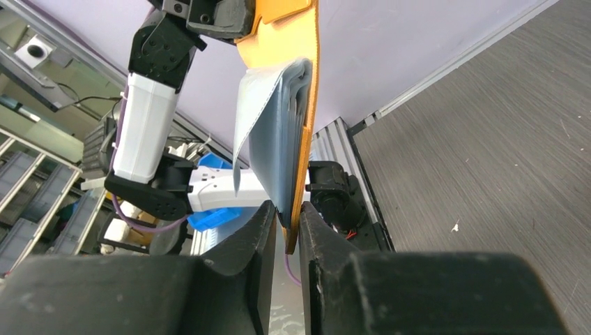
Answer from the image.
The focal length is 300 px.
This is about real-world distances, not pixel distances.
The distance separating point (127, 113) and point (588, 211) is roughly 57.0 centimeters.
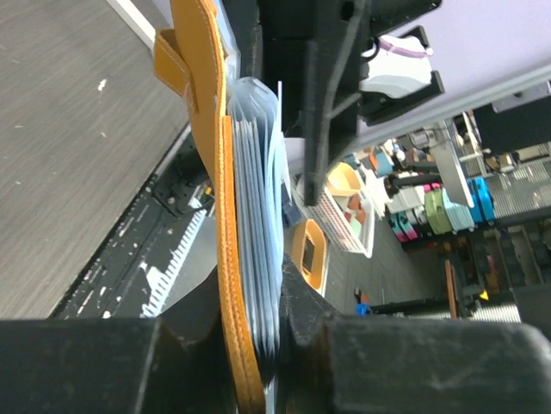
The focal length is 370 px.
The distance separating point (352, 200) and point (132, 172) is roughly 79.1 centimeters.
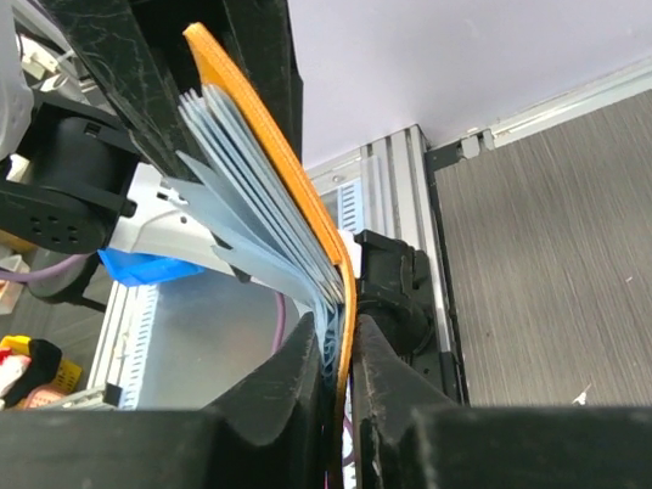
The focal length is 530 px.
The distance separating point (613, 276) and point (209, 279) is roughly 55.1 centimeters.
